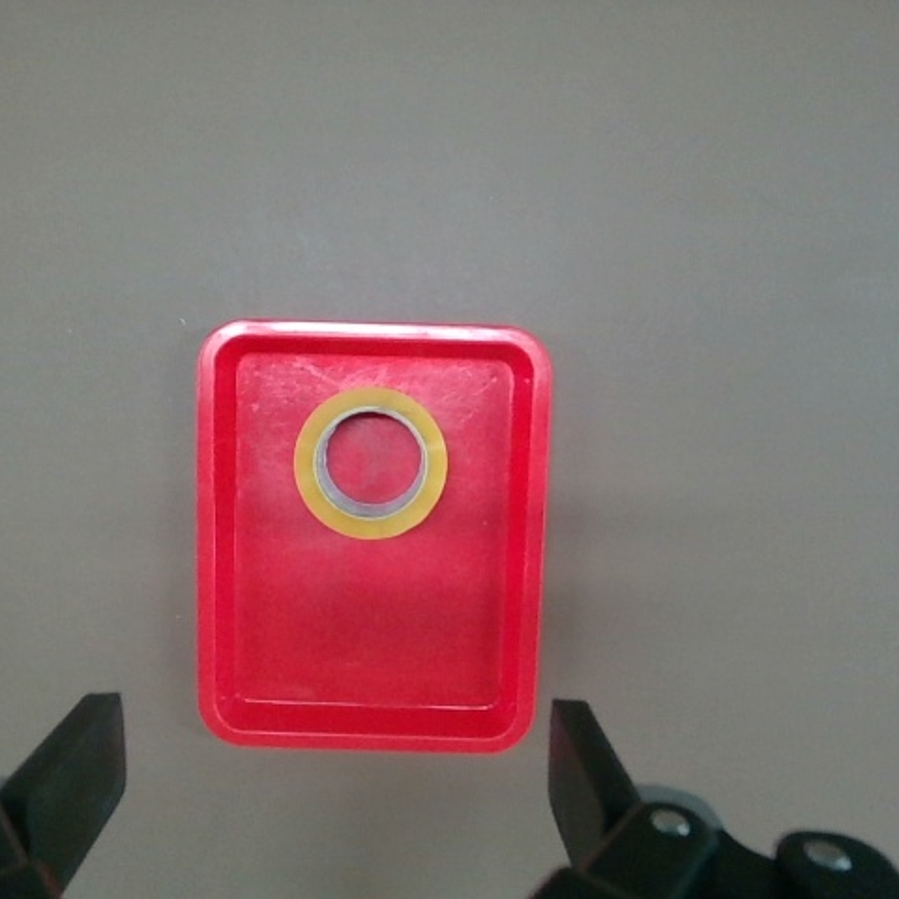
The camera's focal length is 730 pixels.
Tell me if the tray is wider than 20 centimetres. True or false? true
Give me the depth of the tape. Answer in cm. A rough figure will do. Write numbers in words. fifty-eight centimetres
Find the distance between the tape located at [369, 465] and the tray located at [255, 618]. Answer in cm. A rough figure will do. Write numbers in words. sixteen centimetres
